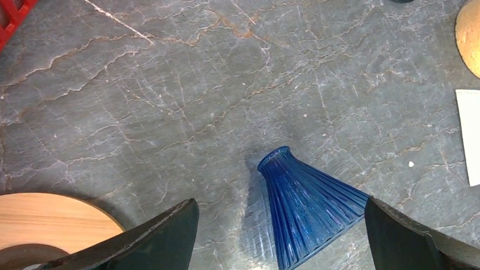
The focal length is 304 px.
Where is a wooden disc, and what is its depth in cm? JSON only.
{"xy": [40, 221], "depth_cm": 17.5}
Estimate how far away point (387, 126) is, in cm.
32.1
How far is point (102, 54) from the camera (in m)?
0.217
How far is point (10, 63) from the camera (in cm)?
19.5
